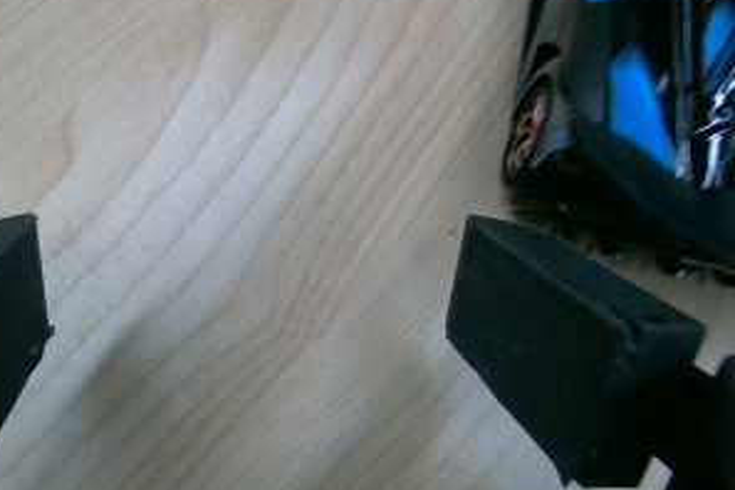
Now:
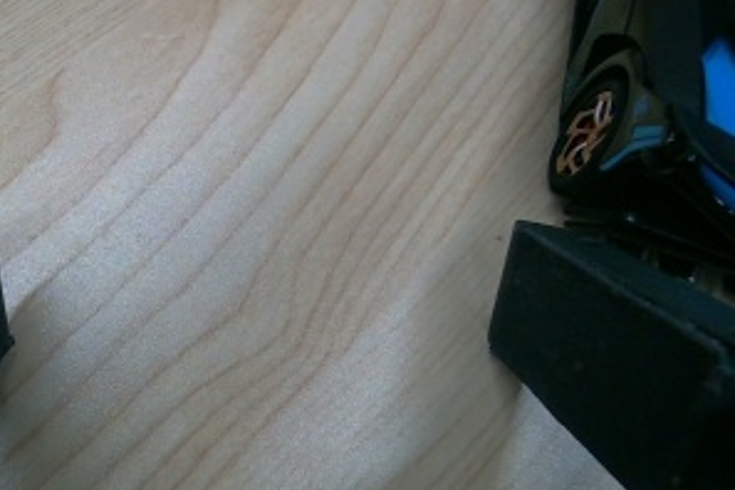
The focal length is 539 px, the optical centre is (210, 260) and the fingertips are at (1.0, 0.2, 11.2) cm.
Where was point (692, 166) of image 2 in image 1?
[595, 163]
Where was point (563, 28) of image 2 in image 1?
[518, 33]
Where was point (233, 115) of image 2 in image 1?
[222, 135]
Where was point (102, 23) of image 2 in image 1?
[106, 61]
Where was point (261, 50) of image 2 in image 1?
[244, 75]
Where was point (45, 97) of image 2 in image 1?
[61, 131]
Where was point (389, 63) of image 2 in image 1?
[359, 78]
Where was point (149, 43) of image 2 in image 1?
[147, 76]
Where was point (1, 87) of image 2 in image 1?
[23, 125]
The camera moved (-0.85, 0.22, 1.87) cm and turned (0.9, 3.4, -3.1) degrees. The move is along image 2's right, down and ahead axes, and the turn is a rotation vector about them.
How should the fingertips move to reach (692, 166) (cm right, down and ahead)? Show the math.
In image 1: (595, 163)
Lens distortion: small
Corrected for the turn = (595, 163) rotated by (-0.9, -3.4, 3.1) degrees = (552, 195)
Disparity in x = 552 − 692 = -140 px
Pixels from centre = 552 − 210 = 342 px
Depth = (focal length × move right − pixels from centre × move ahead) ÷ disparity = (539 × (-0.85) − 342 × 1.87) ÷ (-140) = (-458.15 − 639.54) ÷ (-140) = -1097.69 ÷ (-140) = 7.8 cm
Right of the camera = (x − centre x) × depth ÷ focal length = (692 − 210) × 7.8 ÷ 539 = 7.0 cm
Down from the camera = (y − centre y) × depth ÷ focal length = (166 − 260) × 7.8 ÷ 539 = -1.4 cm
Offset = (right, down, depth) − fingertips = (7.0, -1.4, 7.8) − (1.0, 0.2, 11.2) = (6.0, -1.6, -3.4) cm
If I closed now, would that point be between the fingertips? no
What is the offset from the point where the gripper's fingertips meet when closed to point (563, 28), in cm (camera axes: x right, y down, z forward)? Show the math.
In image 1: (518, 33)
Lens distortion: small
Corrected for the turn = (518, 33) rotated by (-0.9, -3.4, 3.1) degrees = (486, 65)
Disparity in x = 486 − 563 = -77 px
Pixels from centre = 486 − 210 = 276 px
Depth = (focal length × move right − pixels from centre × move ahead) ÷ disparity = (539 × (-0.85) − 276 × 1.87) ÷ (-77) = (-458.15 − 516.12) ÷ (-77) = -974.27 ÷ (-77) = 12.7 cm
Right of the camera = (x − centre x) × depth ÷ focal length = (563 − 210) × 12.7 ÷ 539 = 8.3 cm
Down from the camera = (y − centre y) × depth ÷ focal length = (28 − 260) × 12.7 ÷ 539 = -5.5 cm
Offset = (right, down, depth) − fingertips = (8.3, -5.5, 12.7) − (1.0, 0.2, 11.2) = (7.3, -5.7, 1.5) cm
If I closed now, would that point be between the fingertips? no
